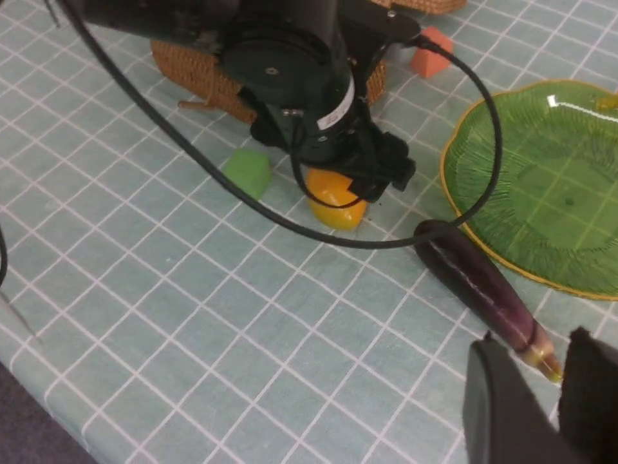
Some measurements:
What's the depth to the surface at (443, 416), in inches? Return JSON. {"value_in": 18.1}
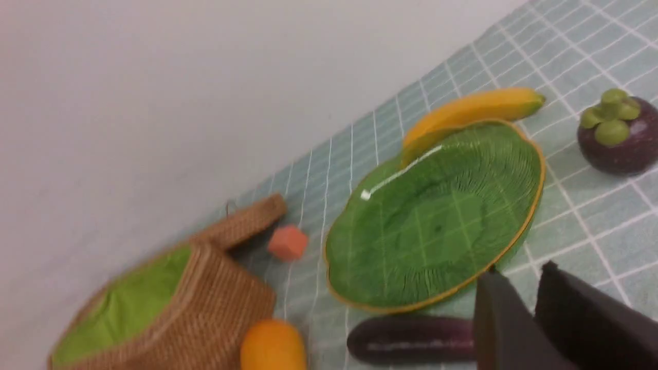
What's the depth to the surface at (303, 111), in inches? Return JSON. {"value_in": 32.9}
